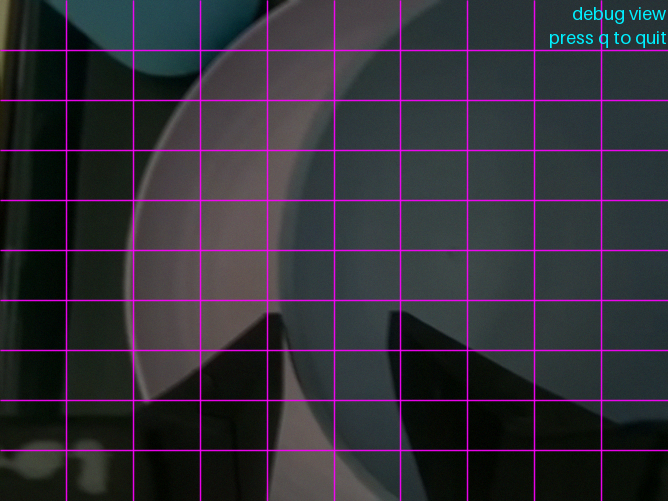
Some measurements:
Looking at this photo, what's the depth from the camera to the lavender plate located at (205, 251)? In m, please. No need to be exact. 0.17 m
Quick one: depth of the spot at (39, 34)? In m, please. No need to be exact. 0.18 m
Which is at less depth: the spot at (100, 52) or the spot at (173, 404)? the spot at (173, 404)
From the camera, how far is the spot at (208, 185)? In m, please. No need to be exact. 0.17 m
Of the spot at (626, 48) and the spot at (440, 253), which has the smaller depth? the spot at (626, 48)
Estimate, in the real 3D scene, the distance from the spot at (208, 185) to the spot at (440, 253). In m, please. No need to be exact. 0.09 m
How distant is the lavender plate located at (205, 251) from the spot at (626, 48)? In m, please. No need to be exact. 0.14 m
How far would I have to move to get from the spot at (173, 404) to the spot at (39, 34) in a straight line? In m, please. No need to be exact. 0.19 m
